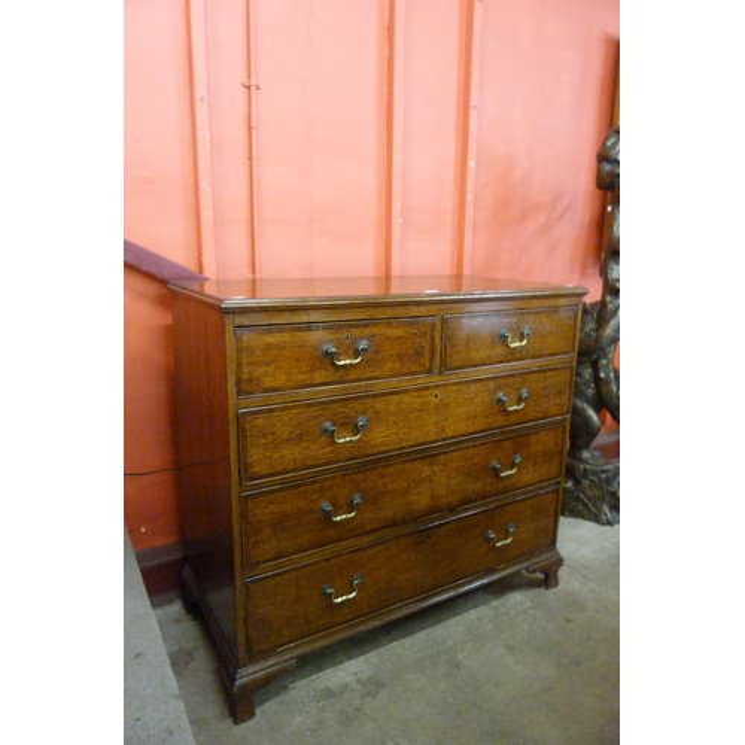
Prompt: Compared to 9 feet, is the chest of drawers at (364, 453) wider? Return a boolean.
Response: False

Prompt: What's your best estimate of how long the dark carved wood statue at (598, 368) is in feet? Round it. Tell me briefly.
Response: Approximately 5 feet.

Prompt: What's the z-distance of the dark carved wood statue at (598, 368) from the camera in feet? Round it. Tell me briefly.
Response: I'd estimate 10 feet.

